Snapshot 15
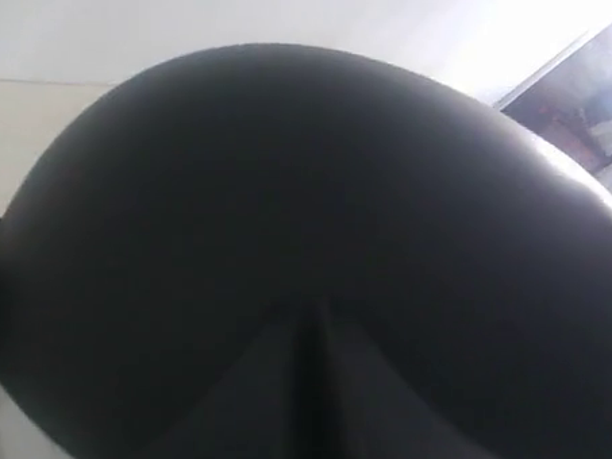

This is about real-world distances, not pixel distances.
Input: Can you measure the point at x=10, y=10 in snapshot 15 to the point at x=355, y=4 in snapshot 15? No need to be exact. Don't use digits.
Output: forty-three centimetres
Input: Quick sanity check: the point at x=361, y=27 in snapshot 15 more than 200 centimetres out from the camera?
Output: no
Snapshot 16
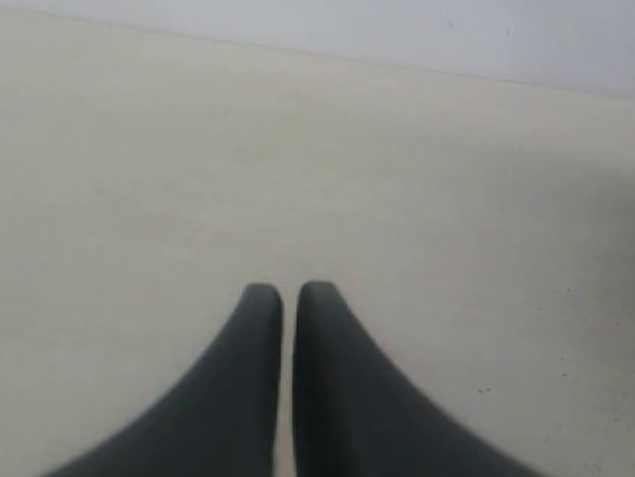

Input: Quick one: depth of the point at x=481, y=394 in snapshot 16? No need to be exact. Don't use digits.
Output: thirty-seven centimetres
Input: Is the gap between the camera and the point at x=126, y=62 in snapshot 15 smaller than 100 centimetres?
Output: yes
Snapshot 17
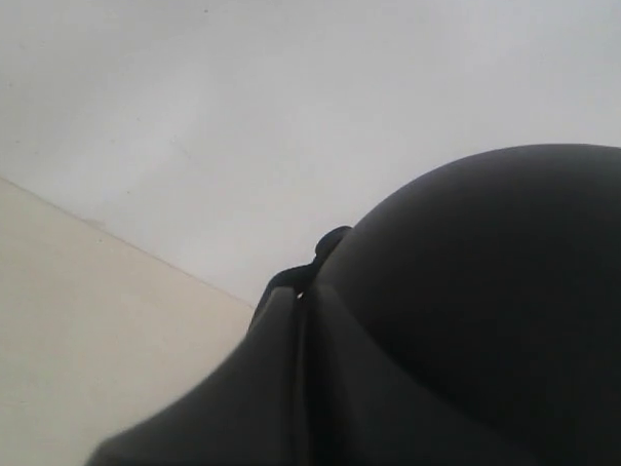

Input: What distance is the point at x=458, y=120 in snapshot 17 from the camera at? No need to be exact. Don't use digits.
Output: fifty-two centimetres
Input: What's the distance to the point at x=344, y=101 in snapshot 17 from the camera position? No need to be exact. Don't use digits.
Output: forty-nine centimetres
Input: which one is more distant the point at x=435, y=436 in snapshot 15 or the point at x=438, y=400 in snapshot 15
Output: the point at x=438, y=400 in snapshot 15
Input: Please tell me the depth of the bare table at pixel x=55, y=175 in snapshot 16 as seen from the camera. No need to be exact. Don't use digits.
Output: forty-seven centimetres
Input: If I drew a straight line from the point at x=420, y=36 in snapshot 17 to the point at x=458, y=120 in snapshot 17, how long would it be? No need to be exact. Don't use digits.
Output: eleven centimetres
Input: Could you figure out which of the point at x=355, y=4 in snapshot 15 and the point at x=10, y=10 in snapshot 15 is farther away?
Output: the point at x=355, y=4 in snapshot 15
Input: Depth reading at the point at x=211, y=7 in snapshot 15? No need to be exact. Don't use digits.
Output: sixty-nine centimetres
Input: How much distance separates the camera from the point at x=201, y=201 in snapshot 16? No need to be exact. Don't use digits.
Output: forty-seven centimetres
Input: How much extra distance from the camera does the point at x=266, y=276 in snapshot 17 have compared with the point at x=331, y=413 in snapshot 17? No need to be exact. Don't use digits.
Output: sixty-two centimetres
